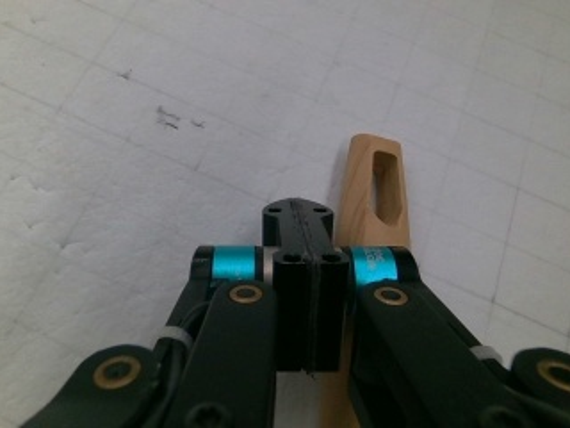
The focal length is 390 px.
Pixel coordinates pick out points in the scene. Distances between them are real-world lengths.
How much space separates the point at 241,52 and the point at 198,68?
1.6cm

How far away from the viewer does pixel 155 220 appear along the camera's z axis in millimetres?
108

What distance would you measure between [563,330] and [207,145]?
0.387 feet

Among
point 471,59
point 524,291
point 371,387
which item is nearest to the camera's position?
point 371,387

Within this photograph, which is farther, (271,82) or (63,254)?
(271,82)

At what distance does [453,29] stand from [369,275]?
0.114m

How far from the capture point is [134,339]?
0.097 m

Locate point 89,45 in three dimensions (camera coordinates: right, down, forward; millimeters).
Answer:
(-64, -55, 121)

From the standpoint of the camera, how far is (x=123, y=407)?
0.158 ft

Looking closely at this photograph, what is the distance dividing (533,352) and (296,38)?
116mm

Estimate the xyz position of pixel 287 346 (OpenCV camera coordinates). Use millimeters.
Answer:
(0, 26, 77)

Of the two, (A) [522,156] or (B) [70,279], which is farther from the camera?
(A) [522,156]

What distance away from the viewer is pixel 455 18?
5.84 inches

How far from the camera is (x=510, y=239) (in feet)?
0.406

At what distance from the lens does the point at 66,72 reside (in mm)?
117

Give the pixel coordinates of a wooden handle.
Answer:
[373,191]

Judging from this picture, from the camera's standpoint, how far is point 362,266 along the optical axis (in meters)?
0.079

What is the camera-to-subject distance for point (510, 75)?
0.143m
